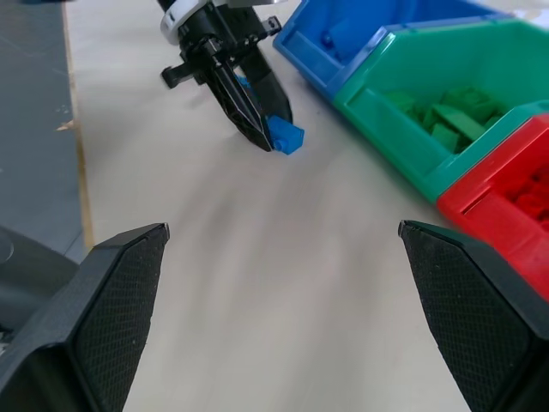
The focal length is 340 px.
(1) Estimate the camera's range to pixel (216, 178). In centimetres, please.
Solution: 25.0
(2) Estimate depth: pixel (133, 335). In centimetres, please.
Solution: 7.5
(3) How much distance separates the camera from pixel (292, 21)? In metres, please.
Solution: 0.323
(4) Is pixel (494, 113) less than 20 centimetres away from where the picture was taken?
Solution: No.
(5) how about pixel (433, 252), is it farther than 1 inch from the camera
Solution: Yes.
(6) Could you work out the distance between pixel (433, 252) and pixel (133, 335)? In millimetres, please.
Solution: 74
